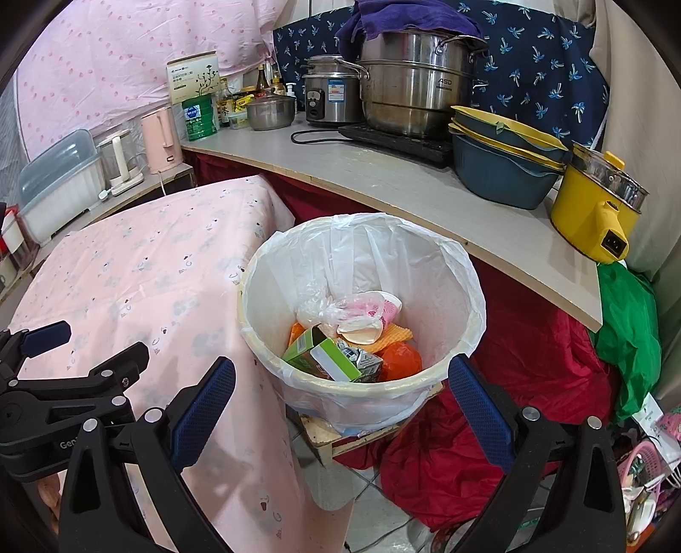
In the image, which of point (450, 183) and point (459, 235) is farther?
point (450, 183)

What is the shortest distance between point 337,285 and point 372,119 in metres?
0.420

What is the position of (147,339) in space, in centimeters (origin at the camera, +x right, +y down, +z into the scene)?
(-20.8, 5.7, 22.1)

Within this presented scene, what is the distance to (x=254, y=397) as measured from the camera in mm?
201

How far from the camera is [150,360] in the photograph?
203mm

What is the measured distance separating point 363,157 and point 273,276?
349 millimetres

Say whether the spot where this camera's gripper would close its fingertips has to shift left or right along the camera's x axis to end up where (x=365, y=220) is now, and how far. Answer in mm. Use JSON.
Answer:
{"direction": "right", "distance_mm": 29}

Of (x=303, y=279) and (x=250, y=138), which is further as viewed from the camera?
(x=250, y=138)

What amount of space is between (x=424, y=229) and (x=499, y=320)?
0.833 feet

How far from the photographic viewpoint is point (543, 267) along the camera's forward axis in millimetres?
267

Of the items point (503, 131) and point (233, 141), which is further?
point (233, 141)

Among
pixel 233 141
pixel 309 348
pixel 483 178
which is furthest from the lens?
pixel 233 141

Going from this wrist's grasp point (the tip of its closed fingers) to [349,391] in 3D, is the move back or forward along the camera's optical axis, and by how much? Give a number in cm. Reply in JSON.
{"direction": "forward", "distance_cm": 5.0}

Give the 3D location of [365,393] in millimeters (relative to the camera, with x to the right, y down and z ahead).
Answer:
(17, 77, 178)

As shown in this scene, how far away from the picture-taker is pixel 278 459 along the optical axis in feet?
0.626

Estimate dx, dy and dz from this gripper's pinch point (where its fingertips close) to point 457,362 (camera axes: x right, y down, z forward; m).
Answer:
(0.045, -0.006, -0.033)

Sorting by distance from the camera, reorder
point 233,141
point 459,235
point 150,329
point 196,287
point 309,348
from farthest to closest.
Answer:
point 233,141
point 459,235
point 196,287
point 150,329
point 309,348

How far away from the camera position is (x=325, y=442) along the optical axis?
0.371 metres

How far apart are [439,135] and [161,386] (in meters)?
0.653

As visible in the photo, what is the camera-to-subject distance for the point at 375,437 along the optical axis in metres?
0.609

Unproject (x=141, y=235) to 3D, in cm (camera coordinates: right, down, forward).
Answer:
(-37.1, -9.3, 37.6)

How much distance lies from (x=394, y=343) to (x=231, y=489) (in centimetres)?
26.2

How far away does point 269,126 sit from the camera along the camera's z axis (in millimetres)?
770

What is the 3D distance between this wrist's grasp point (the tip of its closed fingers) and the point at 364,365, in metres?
0.149

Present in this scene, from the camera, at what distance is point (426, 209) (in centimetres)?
35.0

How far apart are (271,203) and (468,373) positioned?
49.0cm

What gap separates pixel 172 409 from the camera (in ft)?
0.217
